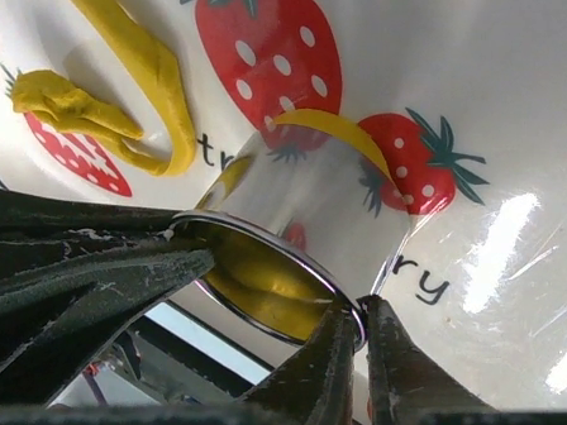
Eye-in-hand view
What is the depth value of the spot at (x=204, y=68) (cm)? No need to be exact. Around 17 centimeters
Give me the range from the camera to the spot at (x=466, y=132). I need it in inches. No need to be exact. Around 5 inches
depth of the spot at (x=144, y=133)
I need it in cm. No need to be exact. Around 21 centimeters
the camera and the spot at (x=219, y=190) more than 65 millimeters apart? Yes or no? Yes
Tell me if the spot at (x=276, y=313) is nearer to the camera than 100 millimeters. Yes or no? No
